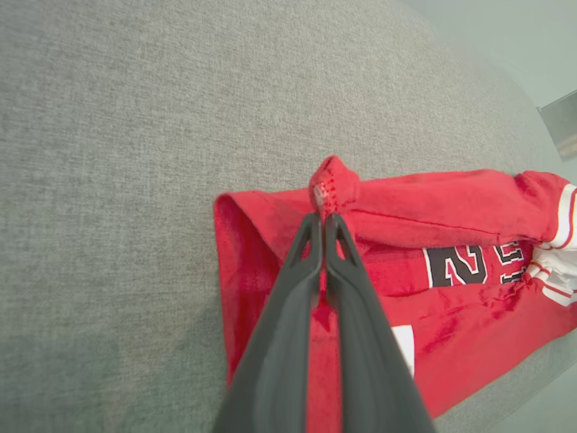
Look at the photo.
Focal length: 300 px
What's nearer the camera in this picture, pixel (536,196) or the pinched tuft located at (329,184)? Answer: The pinched tuft located at (329,184).
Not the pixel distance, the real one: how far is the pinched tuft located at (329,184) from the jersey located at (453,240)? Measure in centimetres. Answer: 14.8 centimeters.
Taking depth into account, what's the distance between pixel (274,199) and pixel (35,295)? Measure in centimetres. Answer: 9.8 centimeters.
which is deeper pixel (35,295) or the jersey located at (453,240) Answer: The jersey located at (453,240).
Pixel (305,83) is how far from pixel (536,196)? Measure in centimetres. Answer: 24.4 centimeters.
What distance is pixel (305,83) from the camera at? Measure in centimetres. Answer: 19.1 centimeters.
